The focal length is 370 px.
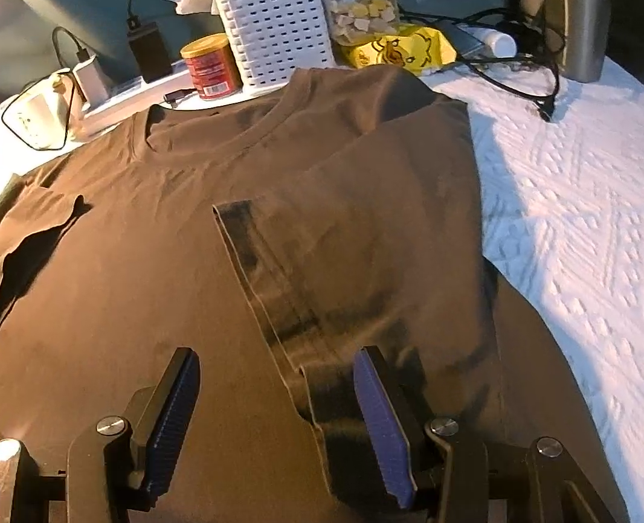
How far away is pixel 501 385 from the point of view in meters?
0.131

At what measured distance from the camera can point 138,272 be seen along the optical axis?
20.9 cm

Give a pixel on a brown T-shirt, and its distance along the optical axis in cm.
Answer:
[173,249], 21.6 cm

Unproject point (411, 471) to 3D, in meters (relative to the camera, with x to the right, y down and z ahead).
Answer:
(0.020, 0.043, 0.067)

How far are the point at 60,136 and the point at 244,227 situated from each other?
354mm

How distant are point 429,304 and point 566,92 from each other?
11.43 inches

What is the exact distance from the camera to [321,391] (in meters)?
0.128

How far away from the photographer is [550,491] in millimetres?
54

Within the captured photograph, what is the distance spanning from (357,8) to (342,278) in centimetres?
26.4

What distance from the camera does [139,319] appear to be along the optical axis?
18.6 cm

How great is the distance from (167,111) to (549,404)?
403 millimetres

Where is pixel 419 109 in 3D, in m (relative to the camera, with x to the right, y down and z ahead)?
(0.071, -0.106, 0.243)

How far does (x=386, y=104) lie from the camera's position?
247 mm

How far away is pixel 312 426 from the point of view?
0.142 m

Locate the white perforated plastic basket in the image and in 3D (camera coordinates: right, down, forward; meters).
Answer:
(277,25), at (-0.035, -0.218, 0.292)

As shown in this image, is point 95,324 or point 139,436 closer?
point 139,436

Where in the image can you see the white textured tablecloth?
[612, 249]

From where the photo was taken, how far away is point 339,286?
0.179 metres

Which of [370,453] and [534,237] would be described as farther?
[534,237]

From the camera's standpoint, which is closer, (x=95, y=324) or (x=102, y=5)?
(x=95, y=324)
